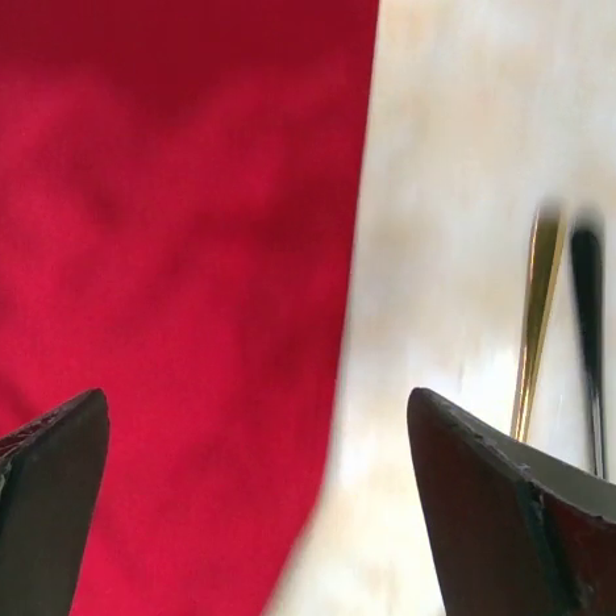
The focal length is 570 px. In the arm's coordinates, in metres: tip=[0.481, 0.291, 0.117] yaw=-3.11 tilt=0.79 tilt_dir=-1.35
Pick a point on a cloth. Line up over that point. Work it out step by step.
Cloth: pixel (37, 183)
Going straight down, the gripper lands at: (300, 348)
Gap right in the picture: about -0.115 m
Gap up in the picture: about 0.069 m
Picture right, in the arm's axes = (cos(yaw), sin(yaw)) = (cos(-3.11), sin(-3.11)) = (-1.000, -0.032)
Picture up, in the arm's axes = (-sin(yaw), cos(yaw)) = (0.032, -1.000)
Move = gap right * picture right + gap up * picture up = -0.115 * (-1.000, -0.032) + 0.069 * (0.032, -1.000) = (0.117, -0.065) m
Goal = tip + move = (0.481, 0.291) + (0.117, -0.065) = (0.598, 0.226) m
Distance to move = sqrt(0.117^2 + (-0.065)^2) = 0.134 m
Lined up before the move (within 0.02 m)? 0.134 >= 0.02, so no
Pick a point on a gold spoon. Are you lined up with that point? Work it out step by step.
Gold spoon: pixel (549, 227)
Going straight down, the gripper lands at: (300, 348)
Gap right in the picture: about 0.095 m
Gap up in the picture: about 0.050 m
Picture right, in the arm's axes = (cos(yaw), sin(yaw)) = (cos(-3.11), sin(-3.11)) = (-1.000, -0.032)
Picture up, in the arm's axes = (-sin(yaw), cos(yaw)) = (0.032, -1.000)
Move = gap right * picture right + gap up * picture up = 0.095 * (-1.000, -0.032) + 0.050 * (0.032, -1.000) = (-0.093, -0.053) m
Goal = tip + move = (0.481, 0.291) + (-0.093, -0.053) = (0.388, 0.238) m
Distance to move = sqrt((-0.093)^2 + (-0.053)^2) = 0.107 m
Lined up (within 0.02 m)? 0.107 >= 0.02, so no
